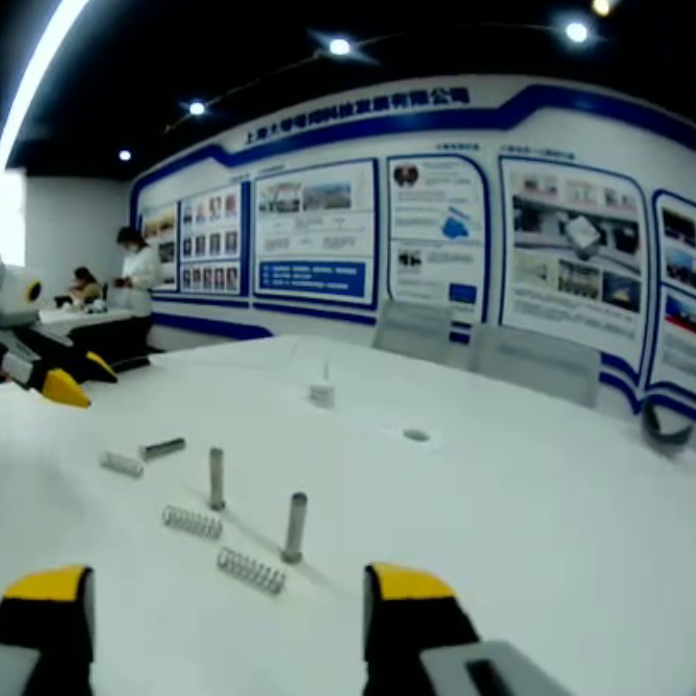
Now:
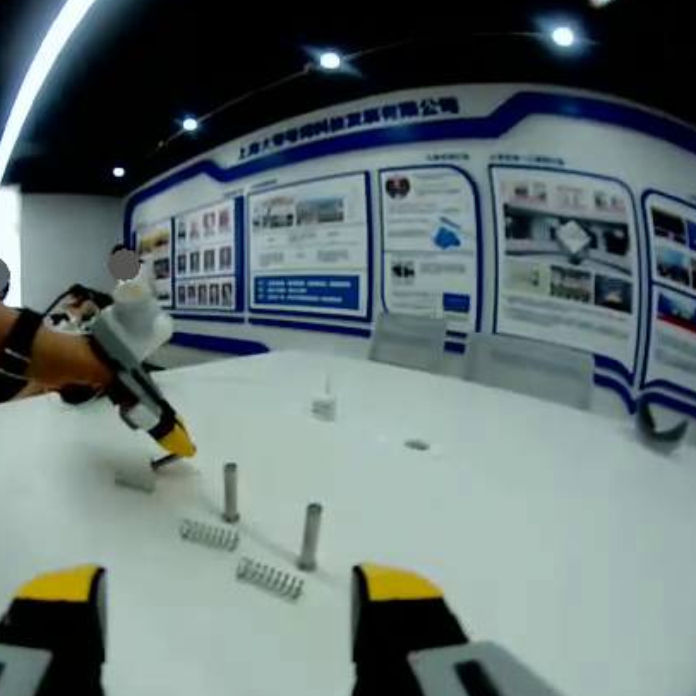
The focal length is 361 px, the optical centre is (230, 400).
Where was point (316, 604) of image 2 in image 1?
[298, 598]
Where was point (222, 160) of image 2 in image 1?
[229, 144]
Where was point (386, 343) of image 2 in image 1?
[391, 332]
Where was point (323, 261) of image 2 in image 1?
[329, 247]
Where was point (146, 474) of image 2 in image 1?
[134, 458]
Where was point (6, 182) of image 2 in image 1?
[11, 165]
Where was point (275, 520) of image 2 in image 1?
[260, 509]
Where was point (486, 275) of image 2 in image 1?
[493, 266]
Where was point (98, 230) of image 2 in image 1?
[104, 213]
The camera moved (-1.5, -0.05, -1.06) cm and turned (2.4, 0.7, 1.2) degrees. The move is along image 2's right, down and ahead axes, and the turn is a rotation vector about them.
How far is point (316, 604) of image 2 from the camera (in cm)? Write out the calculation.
Same point in image 1: (298, 598)
Lens distortion: too large to triangulate
Depth ≈ 22.2 cm
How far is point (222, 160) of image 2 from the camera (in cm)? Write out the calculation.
Same point in image 1: (229, 144)
Lens distortion: too large to triangulate
Depth ≈ 291.4 cm
